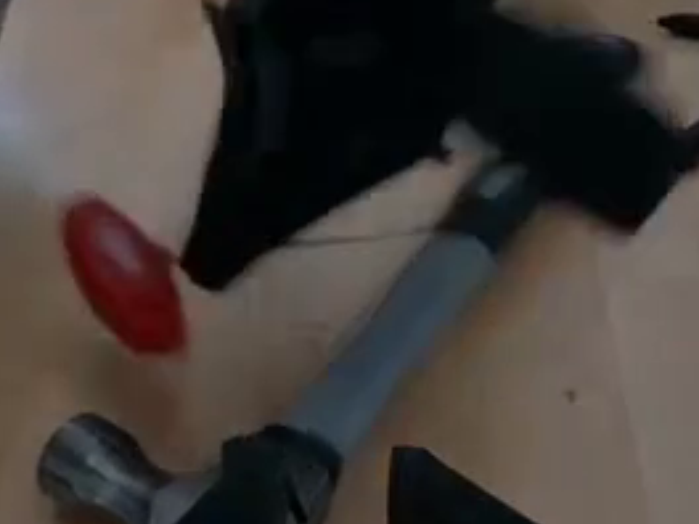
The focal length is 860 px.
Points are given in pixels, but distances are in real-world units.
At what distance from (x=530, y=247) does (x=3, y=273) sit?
7.42 inches

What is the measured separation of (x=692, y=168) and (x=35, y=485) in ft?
0.892

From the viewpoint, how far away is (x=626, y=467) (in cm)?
24.1

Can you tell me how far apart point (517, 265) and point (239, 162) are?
4.64 inches

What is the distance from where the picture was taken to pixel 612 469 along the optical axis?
240mm

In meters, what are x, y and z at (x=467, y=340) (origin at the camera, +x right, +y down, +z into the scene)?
(0.037, 0.025, 0.277)

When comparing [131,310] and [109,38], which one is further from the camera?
[109,38]

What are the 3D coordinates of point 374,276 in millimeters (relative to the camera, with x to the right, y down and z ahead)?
(8, 5, 301)

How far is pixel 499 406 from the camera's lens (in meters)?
0.255

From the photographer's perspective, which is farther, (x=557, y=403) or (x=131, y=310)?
(x=557, y=403)

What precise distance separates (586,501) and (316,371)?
0.282 ft

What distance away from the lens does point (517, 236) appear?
0.314 meters

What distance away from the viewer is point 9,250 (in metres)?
0.308

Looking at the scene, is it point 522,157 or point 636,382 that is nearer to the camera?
point 522,157

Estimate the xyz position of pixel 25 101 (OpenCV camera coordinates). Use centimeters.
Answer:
(-15.2, -7.5, 39.5)

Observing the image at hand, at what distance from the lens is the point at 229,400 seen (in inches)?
9.98

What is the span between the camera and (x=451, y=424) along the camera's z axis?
24.9 centimetres

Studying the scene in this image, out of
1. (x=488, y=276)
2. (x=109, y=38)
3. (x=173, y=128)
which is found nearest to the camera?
(x=488, y=276)

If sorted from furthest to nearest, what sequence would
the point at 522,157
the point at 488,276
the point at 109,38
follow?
1. the point at 109,38
2. the point at 488,276
3. the point at 522,157

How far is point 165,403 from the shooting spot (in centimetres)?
25.2

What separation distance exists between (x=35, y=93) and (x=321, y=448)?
262mm

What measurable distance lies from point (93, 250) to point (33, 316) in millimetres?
65

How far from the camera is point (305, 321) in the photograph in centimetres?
28.2
